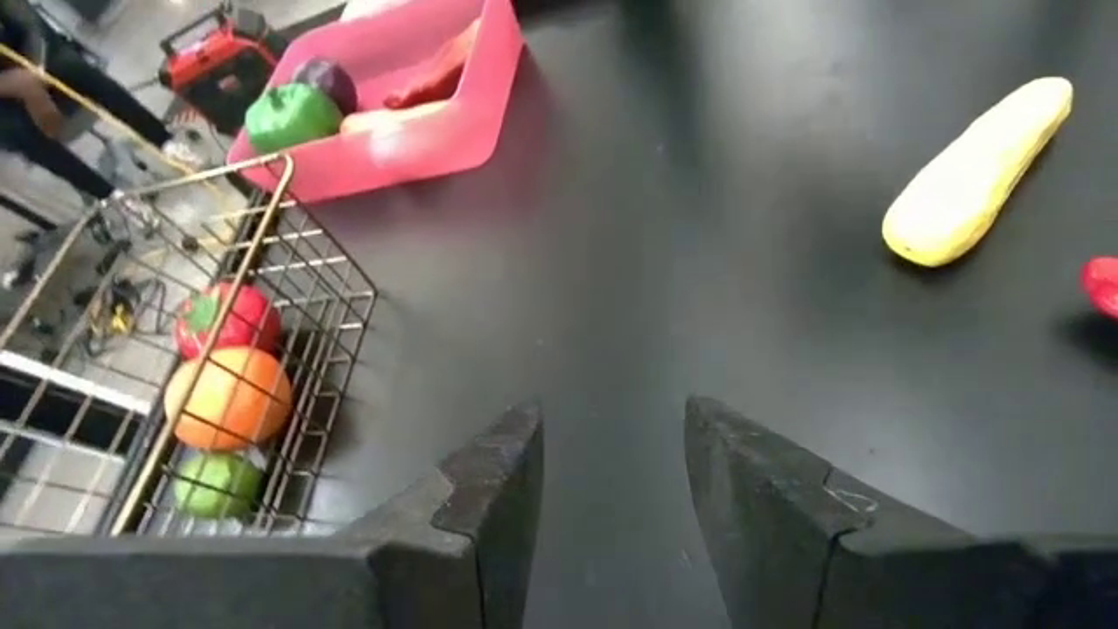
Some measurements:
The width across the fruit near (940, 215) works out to 35 mm.
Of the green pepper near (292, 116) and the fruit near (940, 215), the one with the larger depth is the green pepper.
